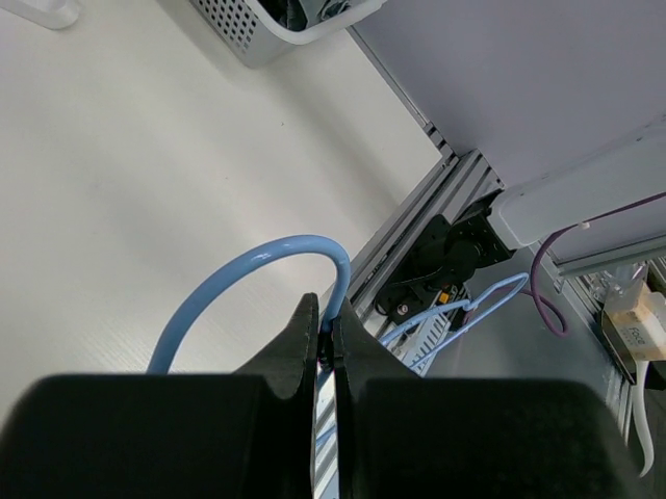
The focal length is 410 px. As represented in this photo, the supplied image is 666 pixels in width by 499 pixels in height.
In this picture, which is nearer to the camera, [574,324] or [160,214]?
[160,214]

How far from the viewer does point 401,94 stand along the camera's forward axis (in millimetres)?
717

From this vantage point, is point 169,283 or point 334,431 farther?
point 334,431

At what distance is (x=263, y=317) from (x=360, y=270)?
15.1cm

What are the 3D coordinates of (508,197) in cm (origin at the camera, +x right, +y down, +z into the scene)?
(18.6, -6.0, 43.3)

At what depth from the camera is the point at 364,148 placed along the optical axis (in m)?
0.590

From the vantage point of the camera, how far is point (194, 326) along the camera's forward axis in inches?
15.08

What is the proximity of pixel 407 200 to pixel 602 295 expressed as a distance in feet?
1.812

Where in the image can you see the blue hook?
(272,255)

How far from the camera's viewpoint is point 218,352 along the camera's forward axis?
38.9 centimetres

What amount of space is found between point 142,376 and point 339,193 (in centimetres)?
51.0

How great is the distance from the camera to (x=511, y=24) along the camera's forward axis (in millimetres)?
603

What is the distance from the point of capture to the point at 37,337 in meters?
0.315

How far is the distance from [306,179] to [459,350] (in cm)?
31.9

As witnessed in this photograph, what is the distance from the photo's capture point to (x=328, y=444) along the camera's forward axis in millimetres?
421

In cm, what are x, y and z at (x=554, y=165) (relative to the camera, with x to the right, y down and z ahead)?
(38.1, -15.2, 69.8)

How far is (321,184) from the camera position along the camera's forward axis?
0.523 m
